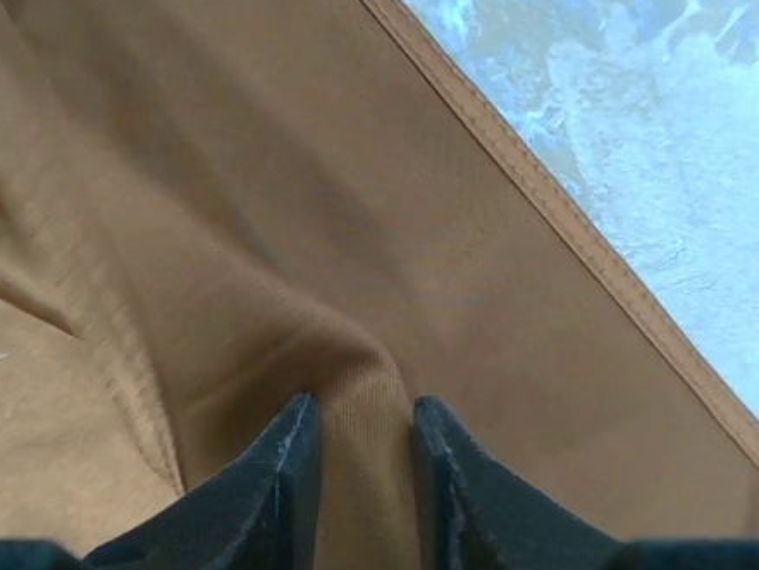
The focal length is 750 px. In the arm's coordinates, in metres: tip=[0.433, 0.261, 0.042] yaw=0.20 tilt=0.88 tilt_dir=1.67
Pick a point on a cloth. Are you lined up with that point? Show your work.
Cloth: at (83, 185)
Spot straight below the gripper: (353, 398)
Error right in the image ≈ -0.060 m
Error up in the image ≈ 0.048 m
Image right, in the arm's axes = (cos(yaw), sin(yaw)) = (cos(0.20), sin(0.20)) = (0.980, 0.199)
Image up, in the arm's axes = (-sin(yaw), cos(yaw)) = (-0.199, 0.980)
Move = error right × image right + error up × image up = -0.060 × (0.980, 0.199) + 0.048 × (-0.199, 0.980) = (-0.068, 0.035) m
Goal = tip + move = (0.433, 0.261) + (-0.068, 0.035) = (0.365, 0.296) m
Length of the move = √((-0.068)² + 0.035²) = 0.076 m
Lined up (within 0.02 m)? 0.076 ≥ 0.02, so no
